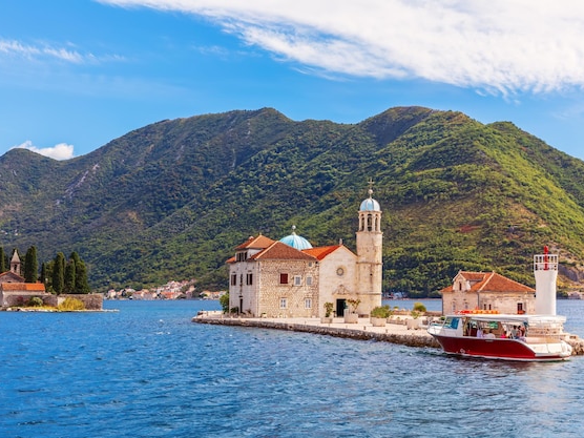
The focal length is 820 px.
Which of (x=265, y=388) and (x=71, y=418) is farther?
(x=265, y=388)

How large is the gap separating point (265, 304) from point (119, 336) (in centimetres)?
1265

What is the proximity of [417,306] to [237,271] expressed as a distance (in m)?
16.8

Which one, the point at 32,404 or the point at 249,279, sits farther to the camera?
the point at 249,279

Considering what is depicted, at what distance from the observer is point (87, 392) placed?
1360 inches

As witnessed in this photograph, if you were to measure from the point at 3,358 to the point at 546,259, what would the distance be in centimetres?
3416

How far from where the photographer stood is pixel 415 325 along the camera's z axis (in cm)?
6127

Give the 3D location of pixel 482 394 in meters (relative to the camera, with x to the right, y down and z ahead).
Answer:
(7.86, 7.24, 33.88)

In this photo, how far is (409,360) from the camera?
45309 millimetres

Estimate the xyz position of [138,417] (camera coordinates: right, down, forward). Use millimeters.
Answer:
(-5410, 6981, 28780)

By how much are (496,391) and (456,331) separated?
13439 millimetres

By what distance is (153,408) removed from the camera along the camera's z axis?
30626 millimetres

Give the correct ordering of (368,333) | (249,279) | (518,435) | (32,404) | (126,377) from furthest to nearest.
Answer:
(249,279) → (368,333) → (126,377) → (32,404) → (518,435)

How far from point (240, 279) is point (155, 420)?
154 feet

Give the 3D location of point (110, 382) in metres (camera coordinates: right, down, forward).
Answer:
(-8.30, 7.51, 37.49)

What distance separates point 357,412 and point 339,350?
66.4 feet

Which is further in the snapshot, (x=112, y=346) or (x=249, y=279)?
(x=249, y=279)

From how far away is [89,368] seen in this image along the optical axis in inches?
1720

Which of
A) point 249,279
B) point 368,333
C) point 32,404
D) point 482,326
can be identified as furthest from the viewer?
point 249,279

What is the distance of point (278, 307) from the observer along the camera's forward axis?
71.6 metres

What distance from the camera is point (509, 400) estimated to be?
107ft

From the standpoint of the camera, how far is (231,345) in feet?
179

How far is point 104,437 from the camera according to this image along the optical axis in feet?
84.2
